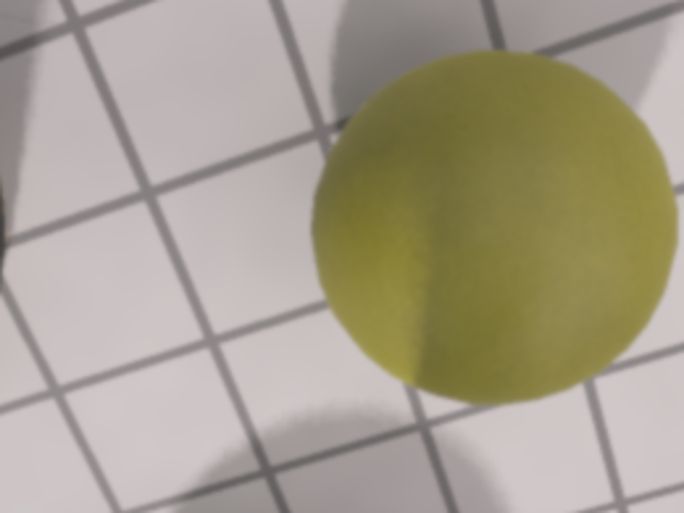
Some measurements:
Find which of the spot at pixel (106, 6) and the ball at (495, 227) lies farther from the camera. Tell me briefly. The spot at pixel (106, 6), I'd say.
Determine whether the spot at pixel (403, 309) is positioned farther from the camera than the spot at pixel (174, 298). nope
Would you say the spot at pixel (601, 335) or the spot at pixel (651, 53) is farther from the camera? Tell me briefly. Probably the spot at pixel (651, 53).
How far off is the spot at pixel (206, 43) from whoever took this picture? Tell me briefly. 14.0 cm or so.
